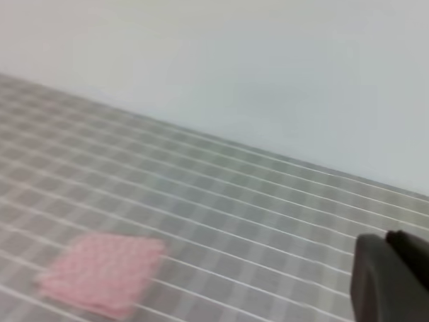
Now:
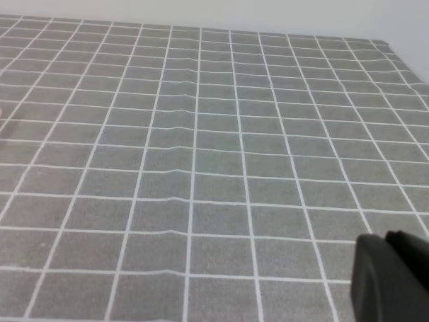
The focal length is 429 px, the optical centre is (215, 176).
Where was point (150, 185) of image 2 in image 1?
out of view
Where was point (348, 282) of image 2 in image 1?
out of view
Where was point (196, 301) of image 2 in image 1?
out of view
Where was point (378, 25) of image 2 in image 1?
out of view
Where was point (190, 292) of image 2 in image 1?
out of view
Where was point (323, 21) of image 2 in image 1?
out of view
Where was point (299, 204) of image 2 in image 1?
out of view
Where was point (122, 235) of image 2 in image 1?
out of view
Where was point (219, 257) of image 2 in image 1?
out of view
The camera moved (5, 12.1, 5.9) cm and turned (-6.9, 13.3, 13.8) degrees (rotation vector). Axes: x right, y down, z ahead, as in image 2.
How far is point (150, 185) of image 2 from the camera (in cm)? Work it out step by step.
Match in image 1: out of view, so can't triangulate
Depth by eye ≈ 36.5 cm
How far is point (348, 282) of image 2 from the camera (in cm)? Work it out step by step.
Match in image 1: out of view, so can't triangulate
Depth by eye ≈ 29.5 cm
